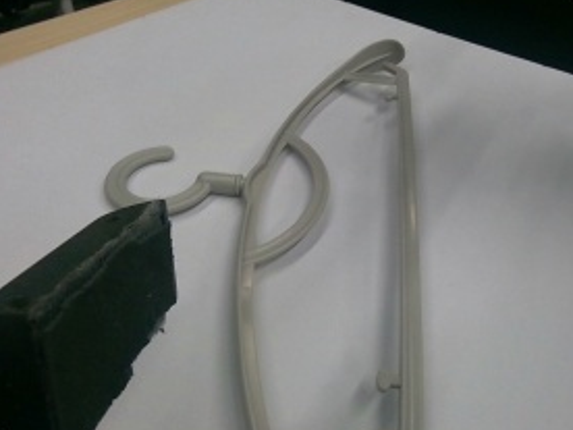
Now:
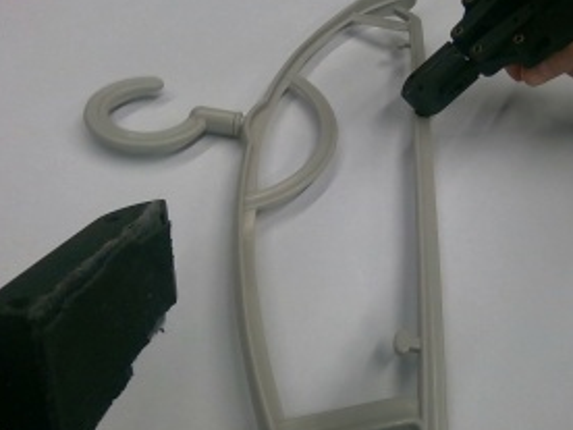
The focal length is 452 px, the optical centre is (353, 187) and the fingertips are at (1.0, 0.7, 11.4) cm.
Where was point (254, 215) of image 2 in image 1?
[252, 269]
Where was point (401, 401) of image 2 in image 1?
out of view
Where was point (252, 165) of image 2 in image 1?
[251, 222]
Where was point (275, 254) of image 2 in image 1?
[269, 304]
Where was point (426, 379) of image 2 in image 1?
[405, 412]
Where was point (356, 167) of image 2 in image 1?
[345, 218]
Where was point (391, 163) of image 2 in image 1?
[378, 212]
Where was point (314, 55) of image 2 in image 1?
[309, 112]
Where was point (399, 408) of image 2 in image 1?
out of view
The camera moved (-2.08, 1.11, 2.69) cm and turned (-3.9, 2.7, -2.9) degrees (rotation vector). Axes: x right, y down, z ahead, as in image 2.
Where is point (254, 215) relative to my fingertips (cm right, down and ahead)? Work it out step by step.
Match in image 1: (252, 269)
Lens distortion: small
Corrected for the turn = (252, 269) rotated by (3.9, -2.7, 2.9) degrees = (227, 233)
Parallax in x = 227 - 254 = -27 px
Pixels from centre = 227 - 353 = -126 px
Depth = (focal length * move right - pixels from centre * move ahead) / parallax = (452 * (-2.08) - (-126) * 2.69) / (-27) = (-940.16 - (-338.94)) / (-27) = -601.22 / (-27) = 22.3 cm
Right of the camera = (x - centre x) * depth / focal length = (254 - 353) * 22.3 / 452 = -4.9 cm
Down from the camera = (y - centre y) * depth / focal length = (215 - 187) * 22.3 / 452 = 1.4 cm
Offset = (right, down, depth) - fingertips = (-4.9, 1.4, 22.3) - (1.0, 0.7, 11.4) = (-5.9, 0.7, 10.9) cm
If I closed now, would that point be between the fingertips? no
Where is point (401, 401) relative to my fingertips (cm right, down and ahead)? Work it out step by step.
Match in image 1: out of view, so can't triangulate
Depth: about 16.7 cm
Right of the camera = (x - centre x) * depth / focal length = (401 - 353) * 16.7 / 452 = 1.8 cm
Down from the camera = (y - centre y) * depth / focal length = (401 - 187) * 16.7 / 452 = 7.9 cm
Offset = (right, down, depth) - fingertips = (1.8, 7.9, 16.7) - (1.0, 0.7, 11.4) = (0.8, 7.2, 5.3) cm
If I closed now, would that point be between the fingertips? no
